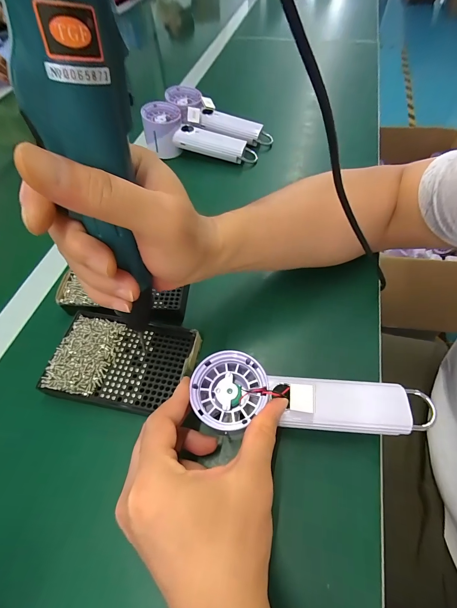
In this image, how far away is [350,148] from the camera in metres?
1.088

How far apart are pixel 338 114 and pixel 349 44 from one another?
0.217 metres

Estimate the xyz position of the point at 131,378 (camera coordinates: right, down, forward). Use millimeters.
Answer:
(-95, 74, 271)

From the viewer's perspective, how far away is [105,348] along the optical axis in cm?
28.6

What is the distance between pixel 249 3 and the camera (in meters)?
1.052

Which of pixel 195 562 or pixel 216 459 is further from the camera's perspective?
pixel 216 459

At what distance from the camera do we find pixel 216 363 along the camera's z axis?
0.775ft

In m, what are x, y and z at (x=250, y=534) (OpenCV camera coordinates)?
(0.012, 0.127, 0.149)

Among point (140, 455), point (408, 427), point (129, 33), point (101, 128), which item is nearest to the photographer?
point (101, 128)

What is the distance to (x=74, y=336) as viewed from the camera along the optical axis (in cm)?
28.8

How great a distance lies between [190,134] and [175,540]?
0.519 meters

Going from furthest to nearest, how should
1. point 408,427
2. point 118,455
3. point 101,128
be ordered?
point 118,455, point 408,427, point 101,128

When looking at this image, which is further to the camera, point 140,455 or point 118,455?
point 118,455

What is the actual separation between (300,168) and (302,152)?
46mm

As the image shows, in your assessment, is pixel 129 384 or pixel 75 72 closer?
pixel 75 72

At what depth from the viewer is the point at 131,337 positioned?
29.3cm

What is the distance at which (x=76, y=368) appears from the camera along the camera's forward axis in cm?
27.0

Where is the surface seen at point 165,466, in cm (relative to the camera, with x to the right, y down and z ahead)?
(-3.6, 9.5, 15.8)

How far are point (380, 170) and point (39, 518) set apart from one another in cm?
47.7

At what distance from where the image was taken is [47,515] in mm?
255

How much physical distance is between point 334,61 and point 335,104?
14.4 centimetres

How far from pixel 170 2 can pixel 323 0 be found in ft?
4.836

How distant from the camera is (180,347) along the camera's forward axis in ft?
0.945
